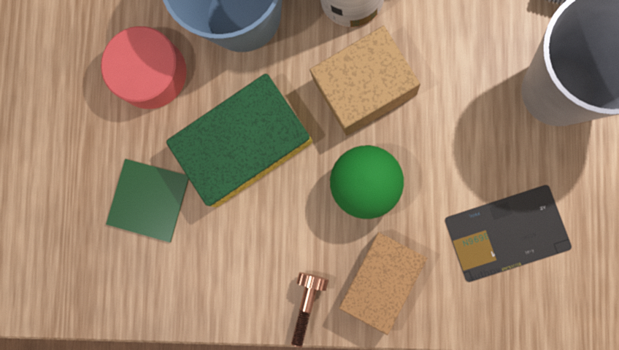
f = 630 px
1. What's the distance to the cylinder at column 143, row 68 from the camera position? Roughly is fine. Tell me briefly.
Approximately 507 mm.
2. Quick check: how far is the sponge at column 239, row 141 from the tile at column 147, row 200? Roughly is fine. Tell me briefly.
About 97 mm apart.
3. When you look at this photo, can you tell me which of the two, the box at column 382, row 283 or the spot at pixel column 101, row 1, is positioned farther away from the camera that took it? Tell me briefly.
The spot at pixel column 101, row 1, by depth.
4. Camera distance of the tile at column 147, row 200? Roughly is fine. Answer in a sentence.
The camera is 526 mm from the tile at column 147, row 200.
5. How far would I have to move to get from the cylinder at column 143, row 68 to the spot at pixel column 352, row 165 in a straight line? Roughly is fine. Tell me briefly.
188 mm or so.
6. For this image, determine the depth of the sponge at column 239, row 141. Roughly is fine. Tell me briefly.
Around 497 mm.
